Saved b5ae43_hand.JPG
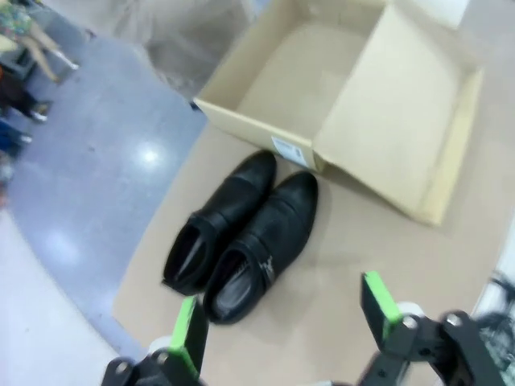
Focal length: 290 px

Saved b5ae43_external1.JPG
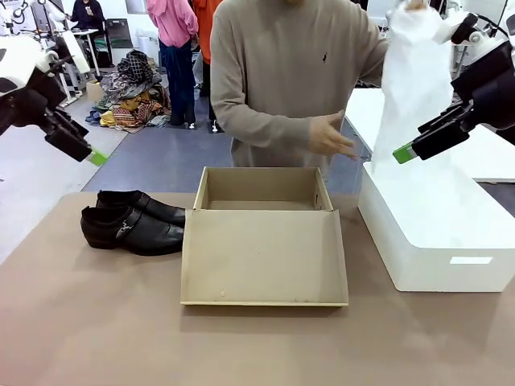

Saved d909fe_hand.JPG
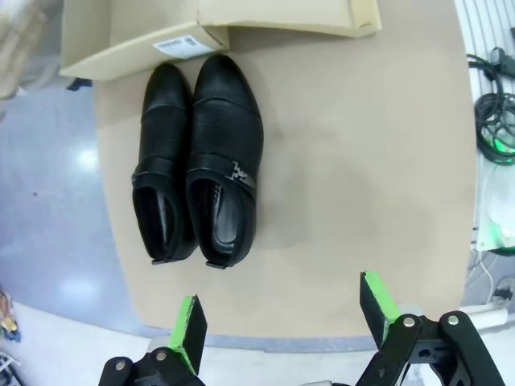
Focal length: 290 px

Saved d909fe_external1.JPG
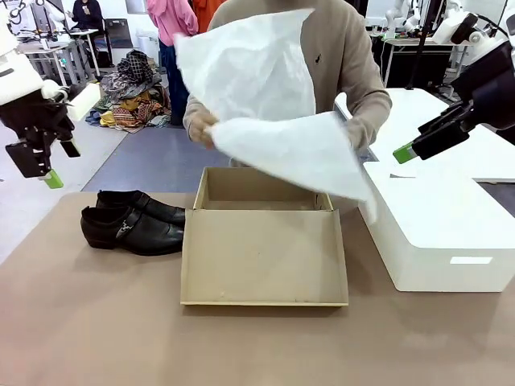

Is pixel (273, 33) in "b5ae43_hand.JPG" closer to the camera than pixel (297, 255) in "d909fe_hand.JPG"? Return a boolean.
false
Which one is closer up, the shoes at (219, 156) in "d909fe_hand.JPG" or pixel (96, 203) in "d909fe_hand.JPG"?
the shoes at (219, 156) in "d909fe_hand.JPG"
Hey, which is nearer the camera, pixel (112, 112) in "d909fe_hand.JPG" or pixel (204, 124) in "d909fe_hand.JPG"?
pixel (204, 124) in "d909fe_hand.JPG"
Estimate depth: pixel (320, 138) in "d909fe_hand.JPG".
388 mm
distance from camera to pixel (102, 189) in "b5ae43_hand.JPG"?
1826 mm
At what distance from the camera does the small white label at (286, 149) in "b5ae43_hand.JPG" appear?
438 mm
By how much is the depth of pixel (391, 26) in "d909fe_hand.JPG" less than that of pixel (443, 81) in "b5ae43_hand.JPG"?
96 mm
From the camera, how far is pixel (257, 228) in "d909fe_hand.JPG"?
435 mm
